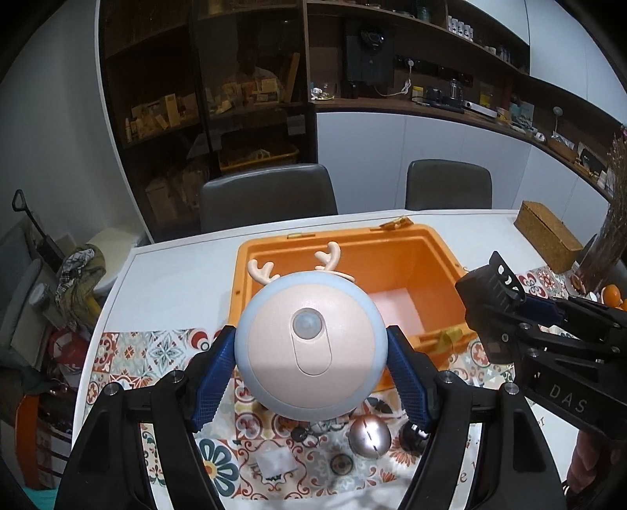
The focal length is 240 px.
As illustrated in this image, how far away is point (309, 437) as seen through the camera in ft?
0.878

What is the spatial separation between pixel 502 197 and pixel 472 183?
98.4cm

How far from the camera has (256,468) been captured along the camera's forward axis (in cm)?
23.2

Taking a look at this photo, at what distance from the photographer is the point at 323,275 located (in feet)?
0.352

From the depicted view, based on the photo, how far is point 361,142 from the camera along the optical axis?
868mm

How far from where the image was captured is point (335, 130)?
0.815 metres

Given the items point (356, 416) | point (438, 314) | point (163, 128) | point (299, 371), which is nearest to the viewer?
point (299, 371)

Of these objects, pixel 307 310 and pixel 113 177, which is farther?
pixel 113 177

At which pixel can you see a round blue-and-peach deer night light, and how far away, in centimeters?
[310, 349], 9.1 centimeters

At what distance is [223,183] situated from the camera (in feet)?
1.949

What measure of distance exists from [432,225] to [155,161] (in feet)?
4.236

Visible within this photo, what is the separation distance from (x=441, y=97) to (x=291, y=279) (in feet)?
4.815

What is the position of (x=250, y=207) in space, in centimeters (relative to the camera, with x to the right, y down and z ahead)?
(-16.5, -16.2, 63.0)

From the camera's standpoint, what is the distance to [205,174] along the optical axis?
0.994 meters

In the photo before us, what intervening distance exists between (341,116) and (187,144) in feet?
3.537

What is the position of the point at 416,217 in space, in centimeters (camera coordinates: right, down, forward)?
(29.8, -14.0, 62.5)

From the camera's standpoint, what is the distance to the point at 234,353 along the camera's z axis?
102mm

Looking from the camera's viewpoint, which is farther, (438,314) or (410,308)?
(410,308)

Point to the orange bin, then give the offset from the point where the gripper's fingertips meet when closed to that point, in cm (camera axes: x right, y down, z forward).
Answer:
[439,255], offset (18.7, -5.1, 18.4)
